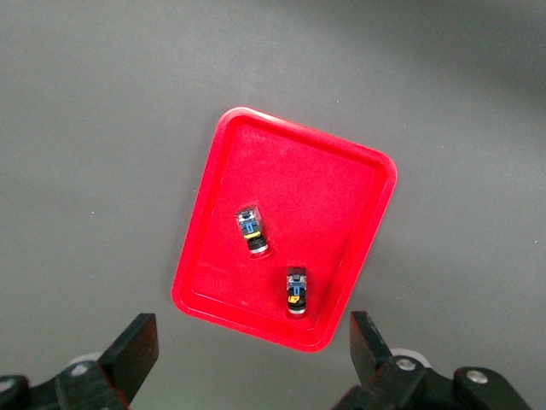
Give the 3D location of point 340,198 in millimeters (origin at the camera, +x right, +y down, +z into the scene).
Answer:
(99, -15, 502)

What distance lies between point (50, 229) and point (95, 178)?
11.9cm

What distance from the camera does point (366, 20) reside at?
45.1 centimetres

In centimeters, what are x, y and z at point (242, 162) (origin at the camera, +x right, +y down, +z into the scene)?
(-4.9, -6.9, 49.7)

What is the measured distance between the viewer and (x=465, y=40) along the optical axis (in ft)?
1.480

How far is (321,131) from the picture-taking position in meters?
0.469

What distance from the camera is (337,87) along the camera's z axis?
47.1cm

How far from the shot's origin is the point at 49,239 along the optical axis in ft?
1.762

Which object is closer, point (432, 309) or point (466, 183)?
point (466, 183)

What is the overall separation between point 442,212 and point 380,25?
11.19 inches

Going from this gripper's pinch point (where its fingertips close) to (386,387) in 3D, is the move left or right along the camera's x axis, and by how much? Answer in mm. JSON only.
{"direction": "right", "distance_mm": 41}

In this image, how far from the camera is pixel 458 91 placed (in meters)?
0.465

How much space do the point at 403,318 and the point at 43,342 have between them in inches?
24.49

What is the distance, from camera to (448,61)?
457 millimetres

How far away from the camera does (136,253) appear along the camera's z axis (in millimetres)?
536

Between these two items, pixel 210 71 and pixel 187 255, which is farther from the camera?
pixel 187 255

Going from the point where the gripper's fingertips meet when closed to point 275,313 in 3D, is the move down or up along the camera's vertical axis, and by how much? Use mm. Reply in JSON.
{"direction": "down", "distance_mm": 110}

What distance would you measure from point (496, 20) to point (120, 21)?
20.42 inches

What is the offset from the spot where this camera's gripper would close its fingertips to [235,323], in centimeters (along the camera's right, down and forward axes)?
(-5.3, 12.0, 36.1)

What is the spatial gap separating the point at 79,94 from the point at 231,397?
1.827ft

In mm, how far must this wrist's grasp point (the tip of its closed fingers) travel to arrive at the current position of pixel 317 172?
359

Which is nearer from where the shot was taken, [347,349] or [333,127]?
[333,127]

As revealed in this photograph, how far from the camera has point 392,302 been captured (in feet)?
1.755

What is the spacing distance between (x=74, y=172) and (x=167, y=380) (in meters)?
0.387

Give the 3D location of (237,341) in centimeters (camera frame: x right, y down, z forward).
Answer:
(-6.5, 22.5, 56.1)
